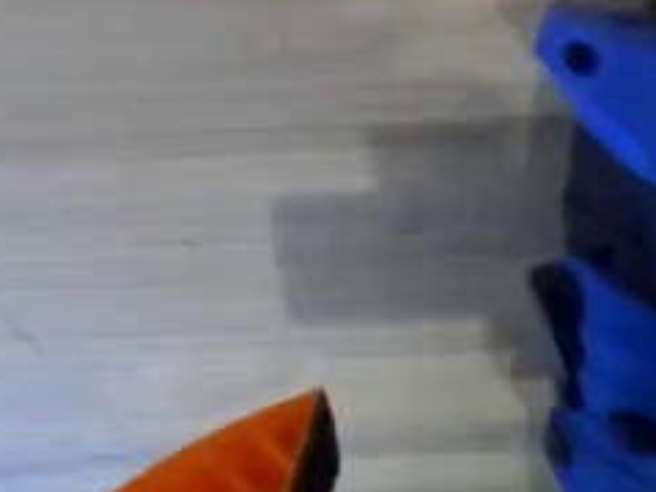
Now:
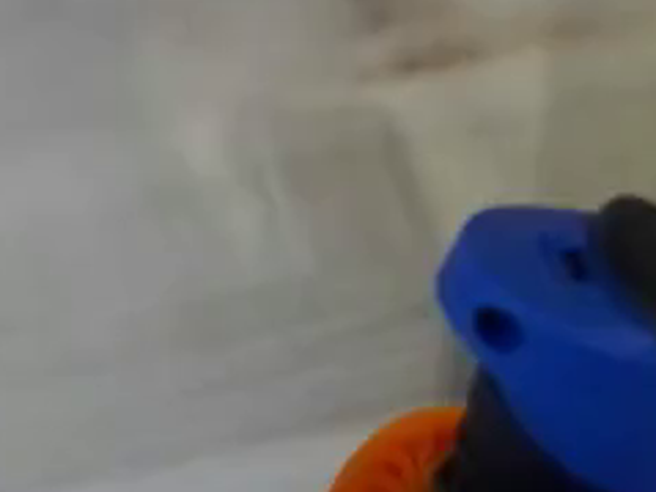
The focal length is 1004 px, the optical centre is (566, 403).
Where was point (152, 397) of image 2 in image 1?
[156, 51]
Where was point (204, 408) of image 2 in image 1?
[226, 79]
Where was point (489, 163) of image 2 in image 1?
out of view
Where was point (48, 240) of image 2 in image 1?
out of view
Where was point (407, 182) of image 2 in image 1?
out of view
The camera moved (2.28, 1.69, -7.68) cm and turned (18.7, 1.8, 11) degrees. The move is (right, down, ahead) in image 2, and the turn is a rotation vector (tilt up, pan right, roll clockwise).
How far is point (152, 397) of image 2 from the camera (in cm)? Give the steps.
Same point in image 1: (156, 51)
Lens distortion: small
With the camera's turn undone = (156, 51) rotated by (-18.7, -1.8, -11) degrees = (111, 471)
Disparity in y = 471 − 397 = 74 px
Pixels from centre = 471 − 403 = 68 px
Depth = (focal length × move down − pixels from centre × move ahead) / disparity = (1004 × 1.69 − 68 × (-7.68)) / 74 = (1696.76 − (-522.24)) / 74 = 2219 / 74 = 30.0 cm
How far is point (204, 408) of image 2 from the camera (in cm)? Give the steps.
Same point in image 1: (226, 79)
Lens distortion: small
With the camera's turn undone = (226, 79) rotated by (-18.7, -1.8, -11) degrees = (181, 485)
Disparity in y = 485 − 408 = 77 px
Pixels from centre = 485 − 403 = 82 px
Depth = (focal length × move down − pixels from centre × move ahead) / disparity = (1004 × 1.69 − 82 × (-7.68)) / 77 = (1696.76 − (-629.76)) / 77 = 2326.52 / 77 = 30.2 cm
